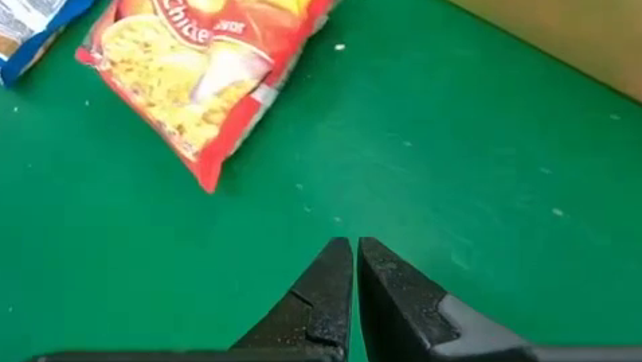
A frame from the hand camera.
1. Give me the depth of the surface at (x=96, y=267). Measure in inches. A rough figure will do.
I'd estimate 9 in.
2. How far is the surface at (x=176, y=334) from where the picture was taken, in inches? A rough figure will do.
Maybe 7 in.
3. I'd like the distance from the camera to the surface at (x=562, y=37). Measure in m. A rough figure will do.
Depth: 0.15 m.
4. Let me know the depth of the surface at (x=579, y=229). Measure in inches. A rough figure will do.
6 in from the camera.
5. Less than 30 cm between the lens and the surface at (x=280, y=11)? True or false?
True.
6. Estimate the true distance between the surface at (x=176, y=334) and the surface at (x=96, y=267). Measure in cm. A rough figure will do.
About 6 cm apart.
